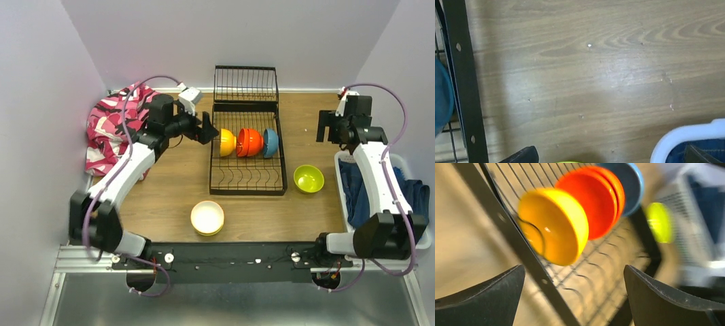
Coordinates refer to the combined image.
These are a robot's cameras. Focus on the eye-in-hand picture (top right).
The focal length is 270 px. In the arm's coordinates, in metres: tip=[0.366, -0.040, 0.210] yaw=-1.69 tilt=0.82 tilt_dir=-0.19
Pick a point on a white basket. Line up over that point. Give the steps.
White basket: pixel (710, 128)
Going straight down, the gripper lands at: (603, 124)
Gap right in the image ≈ 0.097 m
Gap up in the image ≈ 0.004 m
Image right, in the arm's axes = (cos(yaw), sin(yaw)) = (cos(-1.69), sin(-1.69)) = (-0.119, -0.993)
Image up, in the arm's axes = (-sin(yaw), cos(yaw)) = (0.993, -0.119)
Move = gap right × image right + gap up × image up = 0.097 × (-0.119, -0.993) + 0.004 × (0.993, -0.119) = (-0.008, -0.097) m
Goal = tip + move = (0.366, -0.040) + (-0.008, -0.097) = (0.358, -0.137) m
Length of the move = √((-0.008)² + (-0.097)²) = 0.097 m
Lined up already (within 0.02 m)? 0.097 ≥ 0.02, so no
